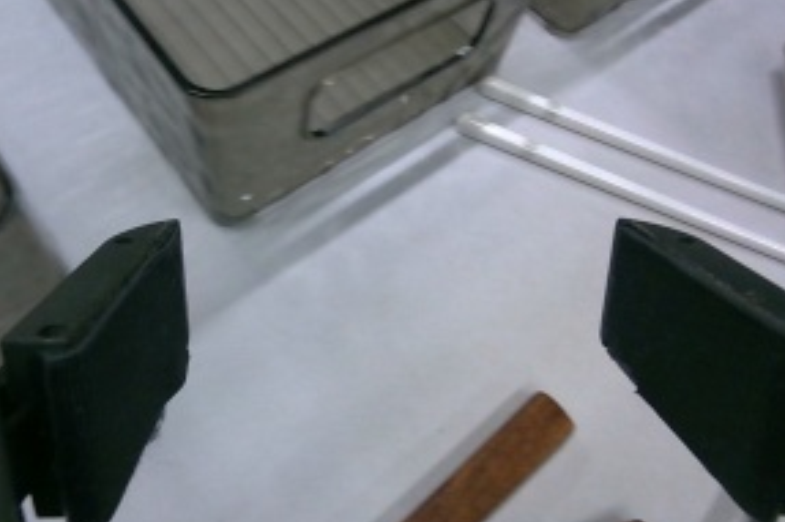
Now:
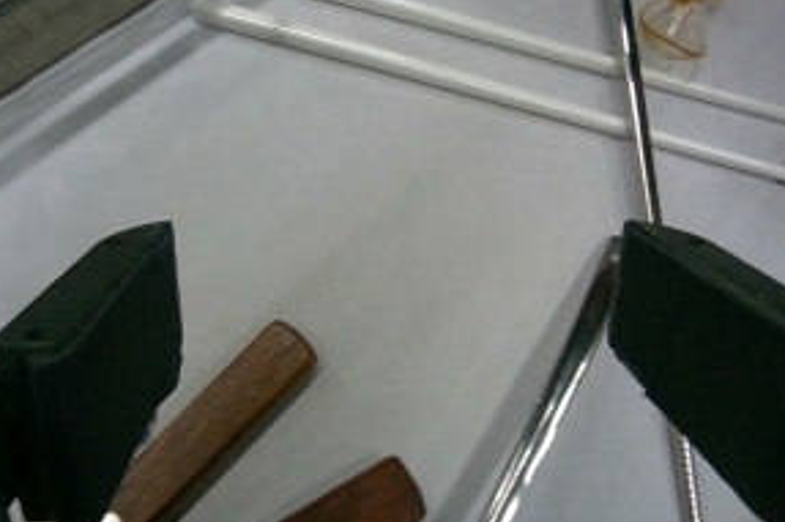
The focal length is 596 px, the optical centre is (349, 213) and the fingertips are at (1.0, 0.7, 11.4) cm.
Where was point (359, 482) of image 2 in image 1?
out of view
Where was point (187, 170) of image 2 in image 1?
[458, 256]
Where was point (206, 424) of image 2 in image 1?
[494, 469]
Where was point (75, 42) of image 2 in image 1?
[368, 139]
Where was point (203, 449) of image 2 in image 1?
[492, 489]
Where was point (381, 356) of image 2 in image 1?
[620, 433]
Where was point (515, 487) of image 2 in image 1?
out of view
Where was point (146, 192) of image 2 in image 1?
[427, 270]
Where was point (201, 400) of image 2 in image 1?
[488, 447]
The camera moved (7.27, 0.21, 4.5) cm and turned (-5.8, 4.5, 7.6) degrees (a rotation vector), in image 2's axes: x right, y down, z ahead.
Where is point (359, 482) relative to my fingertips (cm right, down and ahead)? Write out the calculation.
Match in image 1: out of view, so can't triangulate
Estimated depth ≈ 14.3 cm
Right of the camera = (x - centre x) * depth / focal length = (359 - 349) * 14.3 / 596 = 0.2 cm
Down from the camera = (y - centre y) * depth / focal length = (482 - 213) * 14.3 / 596 = 6.5 cm
Offset = (right, down, depth) - fingertips = (0.2, 6.5, 14.3) - (1.0, 0.7, 11.4) = (-0.8, 5.8, 2.9) cm
Would the fingertips close on that exact spot? no
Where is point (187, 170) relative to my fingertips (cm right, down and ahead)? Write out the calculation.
Match in image 1: (458, 256)
Lens distortion: small
With the camera's turn undone = (458, 256) rotated by (5.8, -4.5, -7.6) degrees = (411, 184)
Parallax in x = 411 - 187 = 224 px
Pixels from centre = 411 - 349 = 62 px
Depth = (focal length * move right - pixels from centre * move ahead) / parallax = (596 * 7.27 - 62 * 4.5) / 224 = (4332.92 - 279) / 224 = 4053.92 / 224 = 18.1 cm
Right of the camera = (x - centre x) * depth / focal length = (187 - 349) * 18.1 / 596 = -4.9 cm
Down from the camera = (y - centre y) * depth / focal length = (170 - 213) * 18.1 / 596 = -1.3 cm
Offset = (right, down, depth) - fingertips = (-4.9, -1.3, 18.1) - (1.0, 0.7, 11.4) = (-5.9, -2.0, 6.7) cm
Would the fingertips close on that exact spot? no
